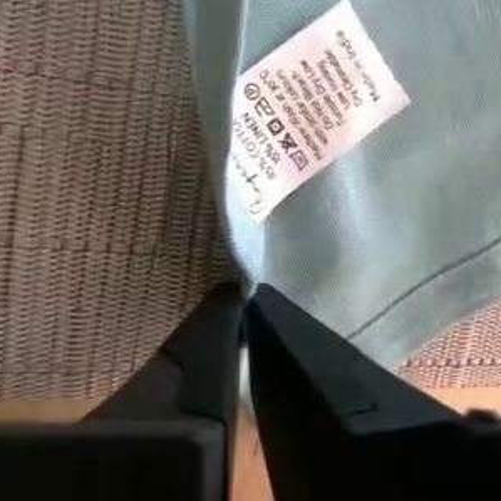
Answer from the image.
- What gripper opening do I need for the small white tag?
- 2.6 cm
